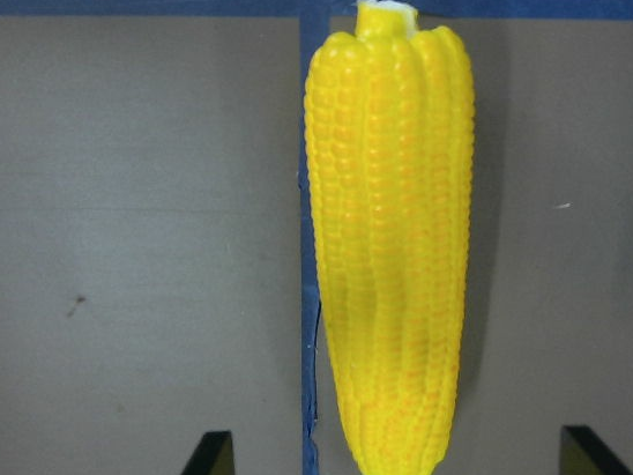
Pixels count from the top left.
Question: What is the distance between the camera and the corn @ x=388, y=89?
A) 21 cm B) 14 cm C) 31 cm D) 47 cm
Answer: B) 14 cm

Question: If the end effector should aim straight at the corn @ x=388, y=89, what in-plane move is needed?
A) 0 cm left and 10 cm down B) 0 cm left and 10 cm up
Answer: B) 0 cm left and 10 cm up

